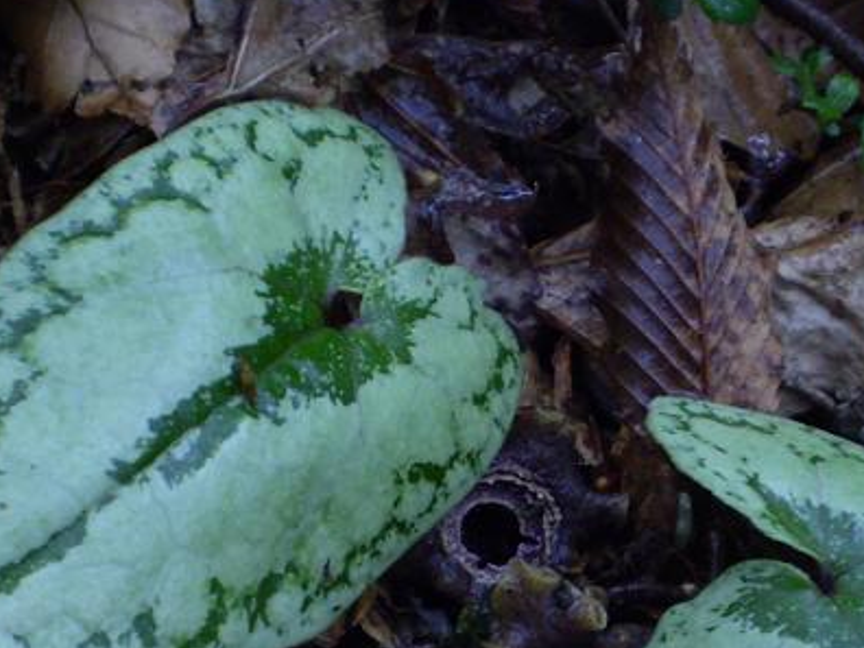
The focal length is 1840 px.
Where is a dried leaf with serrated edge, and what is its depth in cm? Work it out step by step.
Position in the image: (677, 254)
Opposite edges: (651, 31), (703, 393)
Apparent span = sqrt((703 - 651)^2 + (393 - 31)^2) = 366 px
Real span: about 5.4 cm
Depth = focal length * real span / apparent span = 1840 * 5.4 / 366 = 27.1 cm
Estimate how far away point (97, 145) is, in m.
0.26
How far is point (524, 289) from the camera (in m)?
0.27
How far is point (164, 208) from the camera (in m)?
0.21
